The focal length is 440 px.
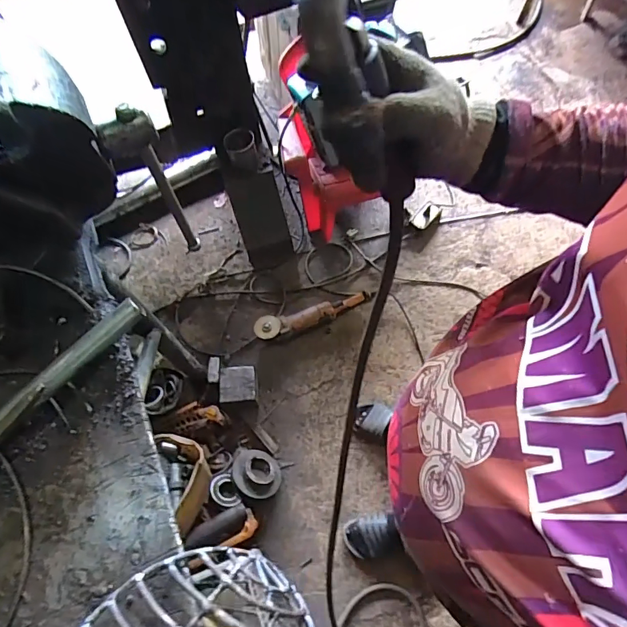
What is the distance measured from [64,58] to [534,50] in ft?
5.77

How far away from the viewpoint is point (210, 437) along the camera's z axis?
1.22 m

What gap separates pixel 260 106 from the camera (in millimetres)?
1682

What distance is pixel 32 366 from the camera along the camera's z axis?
0.46 meters

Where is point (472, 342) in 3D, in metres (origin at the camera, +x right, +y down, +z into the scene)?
(0.123, 0.022, 0.341)

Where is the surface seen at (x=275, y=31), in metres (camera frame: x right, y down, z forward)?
(-0.116, -0.863, 1.351)

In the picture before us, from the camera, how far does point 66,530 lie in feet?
1.31

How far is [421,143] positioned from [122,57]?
0.98 meters

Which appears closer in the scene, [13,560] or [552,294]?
[552,294]

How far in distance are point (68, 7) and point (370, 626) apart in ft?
5.15

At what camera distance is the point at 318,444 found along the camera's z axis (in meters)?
1.27

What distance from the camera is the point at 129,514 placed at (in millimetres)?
403

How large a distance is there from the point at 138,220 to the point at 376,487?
1.17 meters

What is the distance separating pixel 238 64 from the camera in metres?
1.14

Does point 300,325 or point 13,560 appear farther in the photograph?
point 300,325

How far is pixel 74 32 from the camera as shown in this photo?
984 mm

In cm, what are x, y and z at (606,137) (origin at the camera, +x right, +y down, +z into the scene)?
(22.7, -13.7, 34.3)

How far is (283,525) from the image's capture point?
1198mm

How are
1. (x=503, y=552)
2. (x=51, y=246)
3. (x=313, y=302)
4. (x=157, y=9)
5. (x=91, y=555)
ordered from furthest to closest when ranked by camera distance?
(x=313, y=302)
(x=157, y=9)
(x=51, y=246)
(x=91, y=555)
(x=503, y=552)

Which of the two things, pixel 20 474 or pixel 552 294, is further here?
pixel 20 474

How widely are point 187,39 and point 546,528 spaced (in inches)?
45.27

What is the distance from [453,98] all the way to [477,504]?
0.27 metres

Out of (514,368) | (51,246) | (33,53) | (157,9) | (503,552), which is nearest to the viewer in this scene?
(503,552)
